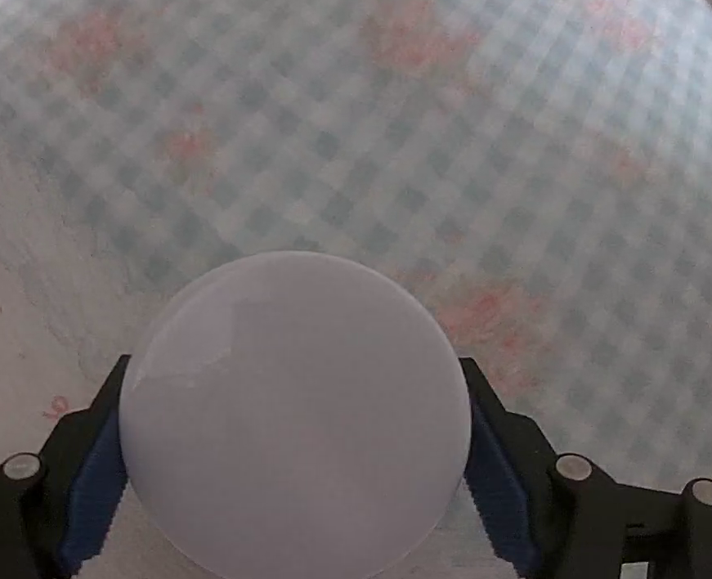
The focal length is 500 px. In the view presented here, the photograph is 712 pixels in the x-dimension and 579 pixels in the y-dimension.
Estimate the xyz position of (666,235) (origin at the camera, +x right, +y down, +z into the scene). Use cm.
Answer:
(12.9, -1.8, 17.9)

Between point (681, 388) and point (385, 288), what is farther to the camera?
point (681, 388)

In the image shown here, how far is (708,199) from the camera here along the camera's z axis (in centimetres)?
18.6

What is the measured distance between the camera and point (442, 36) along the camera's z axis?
19.4cm

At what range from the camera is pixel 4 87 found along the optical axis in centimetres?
17.4

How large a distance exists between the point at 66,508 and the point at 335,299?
6.2cm

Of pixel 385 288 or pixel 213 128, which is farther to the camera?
pixel 213 128

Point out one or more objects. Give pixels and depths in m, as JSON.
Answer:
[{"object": "white disc", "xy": [294, 424], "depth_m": 0.092}]

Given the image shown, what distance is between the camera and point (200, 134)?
17.5 cm

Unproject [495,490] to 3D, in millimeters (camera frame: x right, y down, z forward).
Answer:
(27, 38, 87)

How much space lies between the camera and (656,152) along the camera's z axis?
18.9 cm

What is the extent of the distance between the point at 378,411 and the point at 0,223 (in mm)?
164

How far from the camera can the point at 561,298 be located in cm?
16.9

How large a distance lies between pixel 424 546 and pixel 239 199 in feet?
0.437

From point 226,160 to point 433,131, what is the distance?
0.256 feet

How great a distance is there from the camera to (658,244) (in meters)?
0.178

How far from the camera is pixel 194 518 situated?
0.090 meters

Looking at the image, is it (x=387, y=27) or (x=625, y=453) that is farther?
(x=387, y=27)
